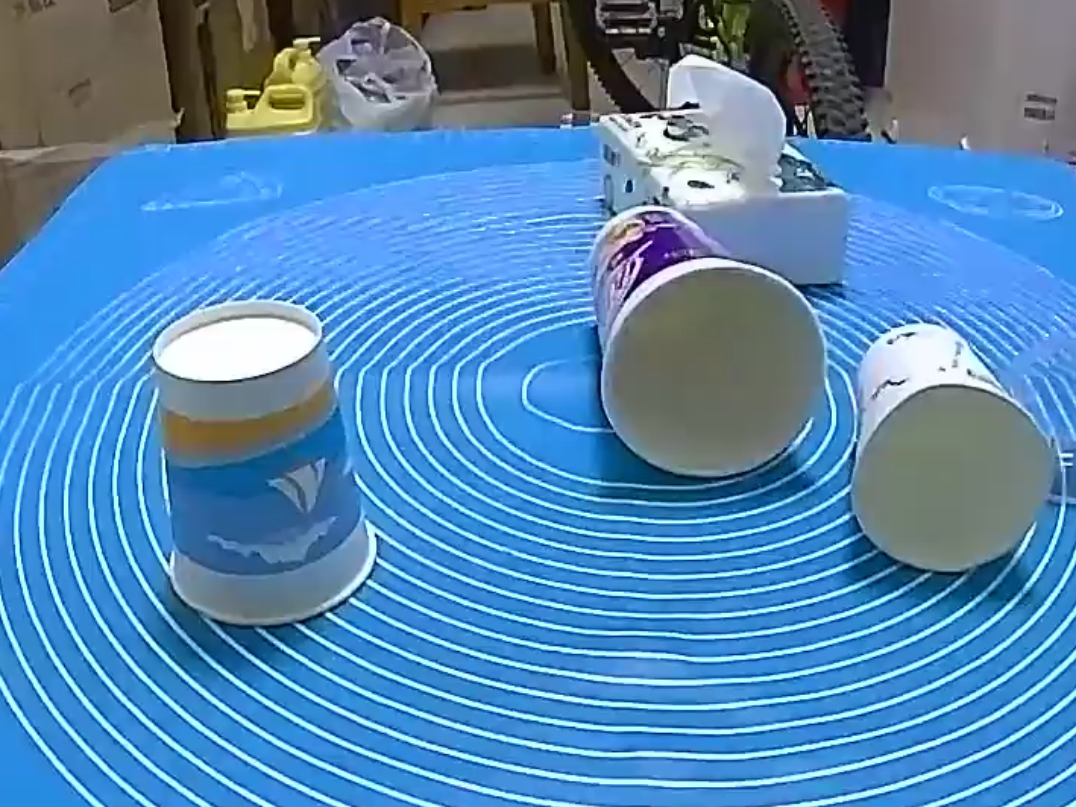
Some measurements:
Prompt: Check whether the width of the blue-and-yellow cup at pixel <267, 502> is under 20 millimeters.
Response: nope

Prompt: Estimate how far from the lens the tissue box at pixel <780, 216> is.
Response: 489 millimeters

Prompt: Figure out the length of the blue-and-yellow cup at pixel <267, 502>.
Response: 102 millimeters

